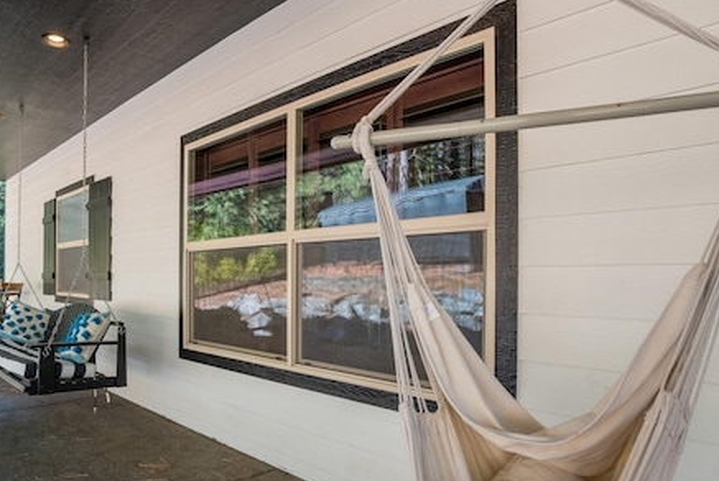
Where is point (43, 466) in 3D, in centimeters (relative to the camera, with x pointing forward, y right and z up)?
(267, -180, -129)

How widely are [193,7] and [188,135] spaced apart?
0.97 metres

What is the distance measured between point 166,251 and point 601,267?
3.06 meters

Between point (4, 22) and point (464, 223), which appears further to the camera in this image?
point (4, 22)

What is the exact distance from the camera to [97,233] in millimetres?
4723

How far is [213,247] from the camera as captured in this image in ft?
11.1

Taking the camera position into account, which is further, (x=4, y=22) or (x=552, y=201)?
(x=4, y=22)

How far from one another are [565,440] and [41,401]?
4450 mm

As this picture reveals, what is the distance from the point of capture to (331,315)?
2638 millimetres

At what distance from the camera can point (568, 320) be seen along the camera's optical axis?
1.82 metres

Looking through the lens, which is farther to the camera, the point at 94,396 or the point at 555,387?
the point at 94,396

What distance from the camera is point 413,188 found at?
92.4 inches

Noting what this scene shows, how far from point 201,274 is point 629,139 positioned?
2.71 meters

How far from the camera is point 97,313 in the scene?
3.77 meters

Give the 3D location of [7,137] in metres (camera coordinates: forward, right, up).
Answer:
(5.27, -3.82, 1.11)

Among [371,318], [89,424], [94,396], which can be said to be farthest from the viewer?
[94,396]

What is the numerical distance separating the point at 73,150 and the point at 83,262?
50.7 inches

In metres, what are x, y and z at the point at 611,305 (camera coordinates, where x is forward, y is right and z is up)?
(1.74, 0.83, -0.22)

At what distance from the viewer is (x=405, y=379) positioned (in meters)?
1.40

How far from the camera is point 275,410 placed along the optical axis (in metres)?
2.85

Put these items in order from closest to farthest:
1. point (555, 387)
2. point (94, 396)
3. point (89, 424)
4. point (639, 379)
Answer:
point (639, 379) < point (555, 387) < point (89, 424) < point (94, 396)

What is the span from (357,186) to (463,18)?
0.87m

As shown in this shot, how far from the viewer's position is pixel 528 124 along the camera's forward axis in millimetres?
1274
